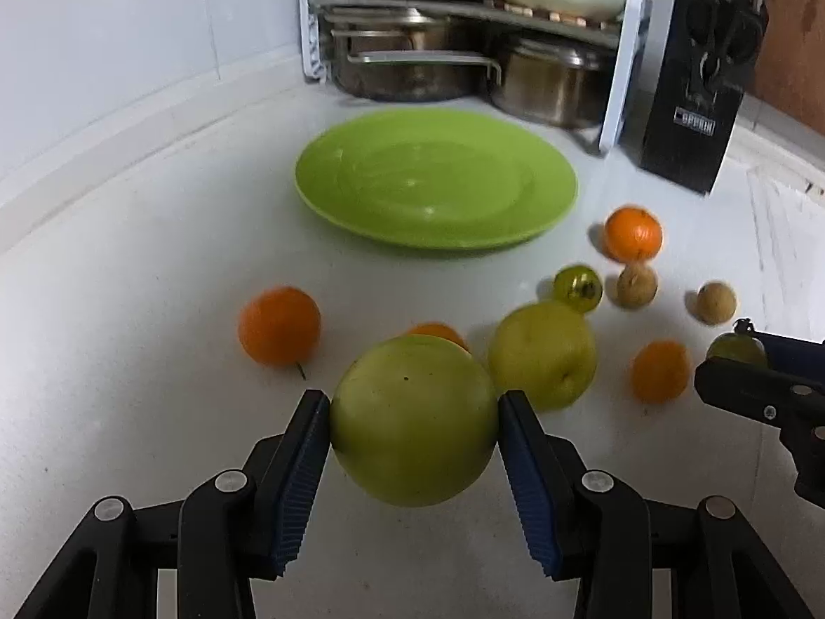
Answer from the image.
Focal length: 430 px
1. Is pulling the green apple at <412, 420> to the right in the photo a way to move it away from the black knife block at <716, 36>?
No.
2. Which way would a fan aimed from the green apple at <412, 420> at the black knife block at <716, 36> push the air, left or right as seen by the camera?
Right.
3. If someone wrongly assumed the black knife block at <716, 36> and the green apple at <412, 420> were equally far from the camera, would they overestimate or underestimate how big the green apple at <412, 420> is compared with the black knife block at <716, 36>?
Overestimate.
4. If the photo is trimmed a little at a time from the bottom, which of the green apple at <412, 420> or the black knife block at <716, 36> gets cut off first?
The green apple.
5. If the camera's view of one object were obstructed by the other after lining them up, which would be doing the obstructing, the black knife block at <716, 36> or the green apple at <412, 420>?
The green apple.
